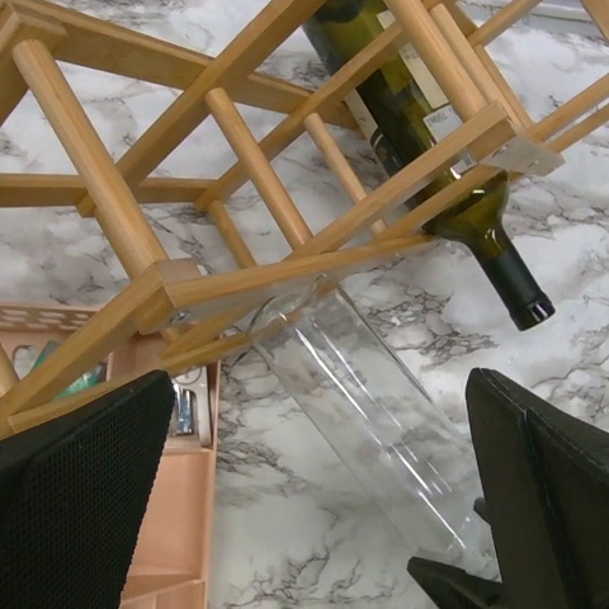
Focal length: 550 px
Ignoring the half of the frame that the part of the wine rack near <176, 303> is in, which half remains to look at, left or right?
right
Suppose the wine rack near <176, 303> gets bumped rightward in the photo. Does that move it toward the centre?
yes
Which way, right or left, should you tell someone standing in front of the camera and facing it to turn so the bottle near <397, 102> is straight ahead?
left
